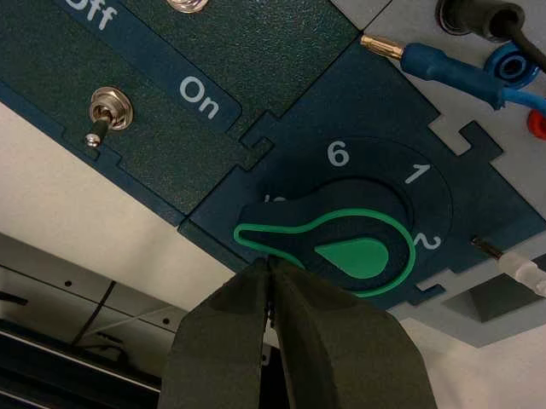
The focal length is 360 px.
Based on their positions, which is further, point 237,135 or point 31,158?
point 31,158

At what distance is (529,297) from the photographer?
6.36 inches

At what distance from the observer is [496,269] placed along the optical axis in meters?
0.152

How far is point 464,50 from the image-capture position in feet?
0.356

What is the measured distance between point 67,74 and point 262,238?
0.310 ft

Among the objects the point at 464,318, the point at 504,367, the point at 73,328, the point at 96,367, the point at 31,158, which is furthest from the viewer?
the point at 73,328

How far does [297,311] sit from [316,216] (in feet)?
0.124

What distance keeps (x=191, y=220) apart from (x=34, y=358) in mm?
345

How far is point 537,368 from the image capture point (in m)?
0.310

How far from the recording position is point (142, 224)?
28.3 cm

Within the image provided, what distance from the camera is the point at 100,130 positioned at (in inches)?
4.70

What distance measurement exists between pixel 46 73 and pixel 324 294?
0.127 m

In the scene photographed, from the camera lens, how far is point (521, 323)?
6.54 inches

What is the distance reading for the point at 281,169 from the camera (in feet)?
0.457

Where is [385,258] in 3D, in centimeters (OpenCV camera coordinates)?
(3.8, 1.9, 12.8)

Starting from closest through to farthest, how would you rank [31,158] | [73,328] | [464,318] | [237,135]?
[237,135] → [464,318] → [31,158] → [73,328]

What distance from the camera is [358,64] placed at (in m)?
0.115

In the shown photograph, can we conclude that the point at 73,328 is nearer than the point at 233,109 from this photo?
No

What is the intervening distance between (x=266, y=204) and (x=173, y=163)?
4.1 cm

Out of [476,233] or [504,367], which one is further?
[504,367]

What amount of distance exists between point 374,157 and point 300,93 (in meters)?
0.035

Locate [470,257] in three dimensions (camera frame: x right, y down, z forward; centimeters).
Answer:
(7.9, 2.1, 15.1)

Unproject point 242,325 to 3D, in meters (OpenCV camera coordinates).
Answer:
(-0.007, 0.027, 0.081)
